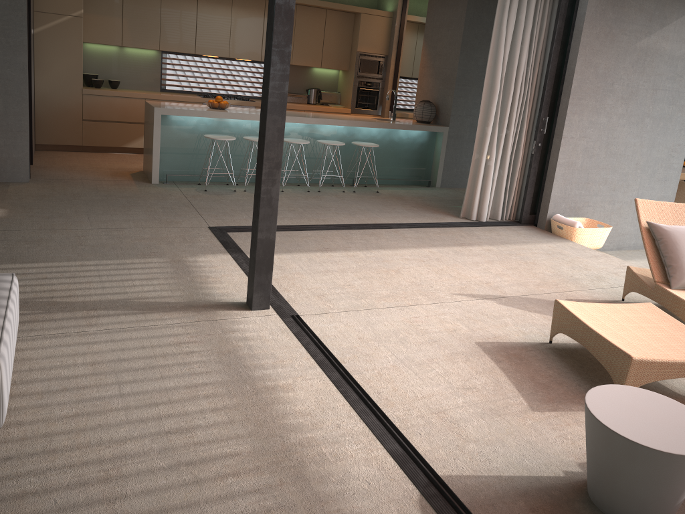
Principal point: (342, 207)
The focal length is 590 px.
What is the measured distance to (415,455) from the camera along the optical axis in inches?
99.8

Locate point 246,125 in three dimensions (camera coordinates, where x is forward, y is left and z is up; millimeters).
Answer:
(7473, 1213, 1034)

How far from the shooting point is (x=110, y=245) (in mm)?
4701

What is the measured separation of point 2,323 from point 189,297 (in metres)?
1.50

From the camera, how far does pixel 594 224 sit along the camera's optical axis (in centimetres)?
704

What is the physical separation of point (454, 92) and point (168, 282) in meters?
5.64

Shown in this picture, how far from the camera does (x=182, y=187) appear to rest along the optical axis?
22.9ft

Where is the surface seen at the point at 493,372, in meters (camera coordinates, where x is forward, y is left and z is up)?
(3.36, -0.86, -0.94)

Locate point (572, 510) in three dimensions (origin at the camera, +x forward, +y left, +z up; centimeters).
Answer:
(232, -90, -119)

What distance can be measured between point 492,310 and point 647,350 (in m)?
1.21

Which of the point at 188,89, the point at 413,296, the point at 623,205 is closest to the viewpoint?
the point at 413,296

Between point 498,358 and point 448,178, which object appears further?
point 448,178

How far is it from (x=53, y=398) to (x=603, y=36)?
20.8 ft

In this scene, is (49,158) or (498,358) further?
(49,158)

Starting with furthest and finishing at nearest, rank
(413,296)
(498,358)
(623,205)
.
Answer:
(623,205), (413,296), (498,358)

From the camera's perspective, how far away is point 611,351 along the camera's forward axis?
10.6 feet

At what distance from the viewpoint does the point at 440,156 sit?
8647mm

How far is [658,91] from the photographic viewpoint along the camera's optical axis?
7.13 m

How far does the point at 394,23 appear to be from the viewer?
996 centimetres

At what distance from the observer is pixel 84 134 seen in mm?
8433

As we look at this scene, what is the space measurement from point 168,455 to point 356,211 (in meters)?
4.59

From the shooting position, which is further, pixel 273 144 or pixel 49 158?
pixel 49 158

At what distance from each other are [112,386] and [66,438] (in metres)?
0.40
